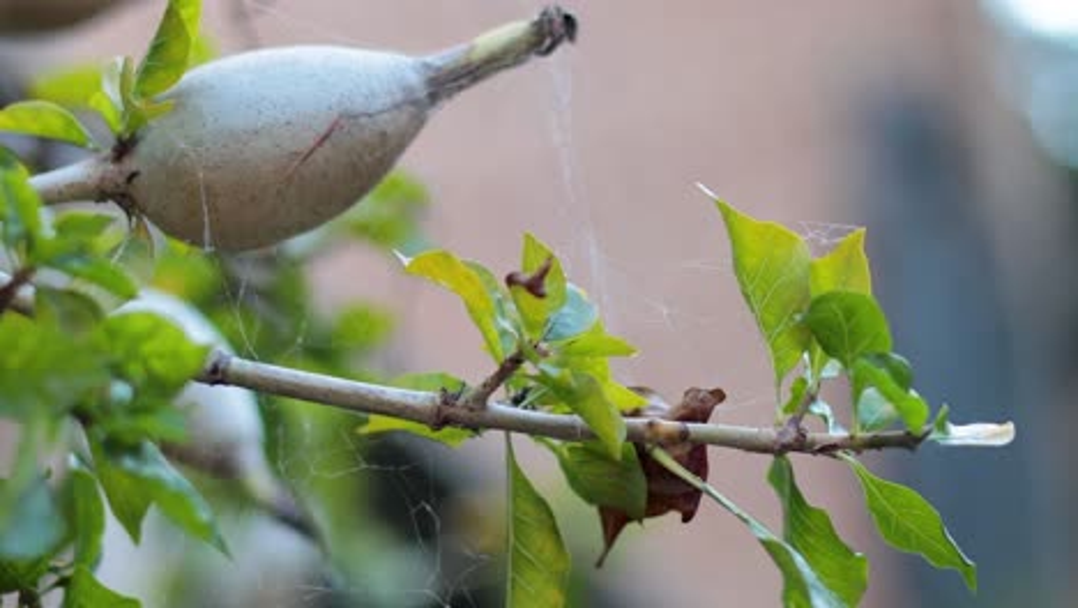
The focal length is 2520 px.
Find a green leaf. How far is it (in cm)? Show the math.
Position in the image: (772, 284)
Opposite edges: (733, 208), (795, 365)
Apparent size = √((795 − 733)² + (365 − 208)²) = 169 px
True size ≈ 3.5 cm
Depth = focal length × true size ÷ apparent size = 2520 × 3.5 ÷ 169 = 52.2 cm
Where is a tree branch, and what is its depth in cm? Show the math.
Position in the image: (514, 415)
Opposite edges: (203, 381), (915, 443)
Apparent size = √((915 − 203)² + (443 − 381)²) = 715 px
True size ≈ 14.1 cm
Depth = focal length × true size ÷ apparent size = 2520 × 14.1 ÷ 715 = 49.7 cm
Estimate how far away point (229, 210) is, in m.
0.53
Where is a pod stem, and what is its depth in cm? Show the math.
Position in the image: (79, 180)
Opposite edges: (33, 187), (120, 176)
Apparent size = √((120 − 33)² + (187 − 176)²) = 88 px
True size ≈ 1.9 cm
Depth = focal length × true size ÷ apparent size = 2520 × 1.9 ÷ 88 = 54.4 cm
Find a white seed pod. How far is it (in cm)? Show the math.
Position in the image: (286, 137)
Opposite edges: (47, 201), (572, 31)
Apparent size = √((572 − 47)² + (201 − 31)²) = 552 px
True size ≈ 11.7 cm
Depth = focal length × true size ÷ apparent size = 2520 × 11.7 ÷ 552 = 53.4 cm
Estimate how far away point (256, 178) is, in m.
0.53
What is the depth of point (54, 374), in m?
0.41
